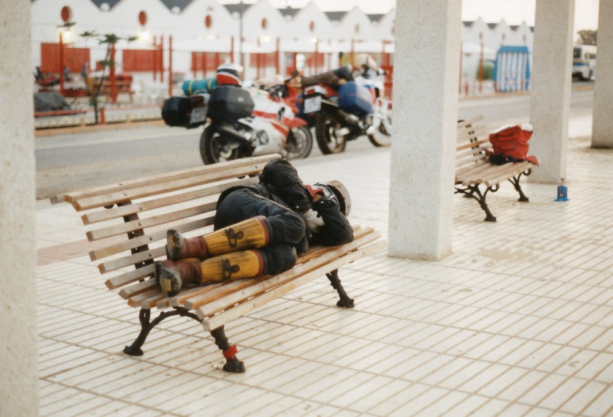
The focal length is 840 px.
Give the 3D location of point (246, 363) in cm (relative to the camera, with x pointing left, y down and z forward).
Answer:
(32, 83, 447)

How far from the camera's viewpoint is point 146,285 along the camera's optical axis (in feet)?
14.5

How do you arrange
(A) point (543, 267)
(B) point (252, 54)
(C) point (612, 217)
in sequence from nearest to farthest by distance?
1. (A) point (543, 267)
2. (C) point (612, 217)
3. (B) point (252, 54)

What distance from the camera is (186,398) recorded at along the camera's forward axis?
156 inches

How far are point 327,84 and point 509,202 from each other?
5709mm

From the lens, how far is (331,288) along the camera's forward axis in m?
5.97

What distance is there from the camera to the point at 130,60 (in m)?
34.8

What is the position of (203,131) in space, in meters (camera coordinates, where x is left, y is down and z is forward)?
(1.52, -1.13, 12.41)

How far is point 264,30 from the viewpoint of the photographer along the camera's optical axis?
51.8m

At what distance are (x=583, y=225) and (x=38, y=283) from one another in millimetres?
5111

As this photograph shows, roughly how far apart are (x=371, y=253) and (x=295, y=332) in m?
0.78

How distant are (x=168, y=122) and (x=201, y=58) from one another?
20.5m

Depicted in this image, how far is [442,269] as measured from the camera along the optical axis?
6492mm

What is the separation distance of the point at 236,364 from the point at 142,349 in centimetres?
69

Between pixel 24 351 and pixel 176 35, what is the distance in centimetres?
4230

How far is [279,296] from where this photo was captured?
15.0 feet

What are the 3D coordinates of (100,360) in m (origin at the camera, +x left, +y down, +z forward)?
(1.11, 0.82, 4.52)

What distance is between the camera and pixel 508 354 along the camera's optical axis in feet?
15.0

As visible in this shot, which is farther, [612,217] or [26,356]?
[612,217]

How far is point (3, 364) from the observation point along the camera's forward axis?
3.06 m

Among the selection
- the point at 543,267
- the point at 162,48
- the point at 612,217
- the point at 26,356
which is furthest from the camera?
the point at 162,48

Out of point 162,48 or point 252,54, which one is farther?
point 252,54
